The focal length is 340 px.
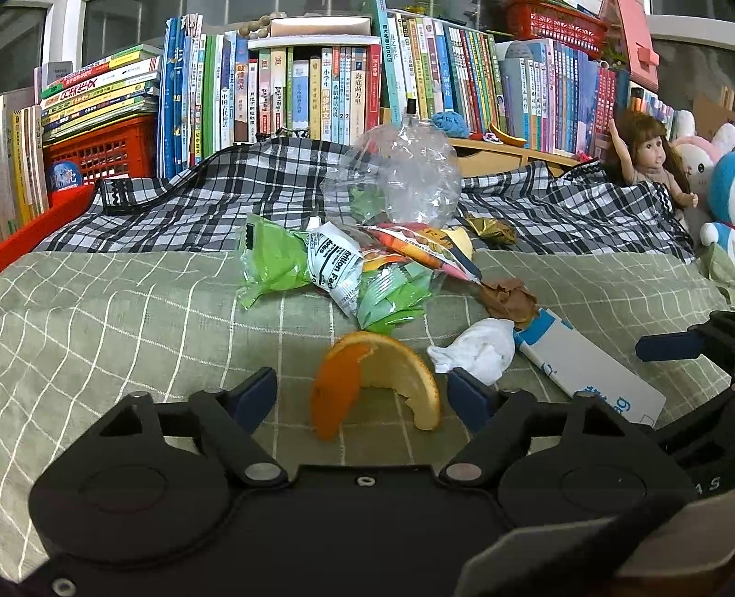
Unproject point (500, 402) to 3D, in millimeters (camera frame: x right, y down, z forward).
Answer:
(43, 36, 99)

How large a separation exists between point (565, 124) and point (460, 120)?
0.784ft

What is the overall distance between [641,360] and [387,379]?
196 millimetres

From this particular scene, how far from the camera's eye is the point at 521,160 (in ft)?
1.698

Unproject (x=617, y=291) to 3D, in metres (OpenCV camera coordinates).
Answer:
(0.240, 0.002, 0.263)

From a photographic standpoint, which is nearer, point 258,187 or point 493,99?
point 258,187

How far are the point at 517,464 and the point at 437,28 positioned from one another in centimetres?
62.3

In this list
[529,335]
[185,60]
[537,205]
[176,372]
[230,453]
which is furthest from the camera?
[537,205]

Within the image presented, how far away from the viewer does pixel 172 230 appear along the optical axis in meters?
0.324

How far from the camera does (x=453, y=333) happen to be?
8.29 inches

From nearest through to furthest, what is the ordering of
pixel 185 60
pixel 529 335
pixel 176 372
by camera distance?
pixel 176 372
pixel 529 335
pixel 185 60

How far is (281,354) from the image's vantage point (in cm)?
18.6

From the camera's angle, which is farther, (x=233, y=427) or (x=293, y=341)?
(x=293, y=341)

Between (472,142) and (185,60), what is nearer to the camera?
(185,60)

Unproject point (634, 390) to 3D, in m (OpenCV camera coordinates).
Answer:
(0.173, 0.065, 0.164)

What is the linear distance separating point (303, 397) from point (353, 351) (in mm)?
40

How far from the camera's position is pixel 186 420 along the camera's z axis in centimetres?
7.8

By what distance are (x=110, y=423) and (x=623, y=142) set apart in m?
0.714

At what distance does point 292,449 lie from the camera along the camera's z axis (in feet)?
0.451

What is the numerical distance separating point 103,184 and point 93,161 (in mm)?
96

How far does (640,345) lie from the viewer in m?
0.191

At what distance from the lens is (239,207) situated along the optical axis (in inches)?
15.15

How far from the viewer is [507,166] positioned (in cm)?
51.8
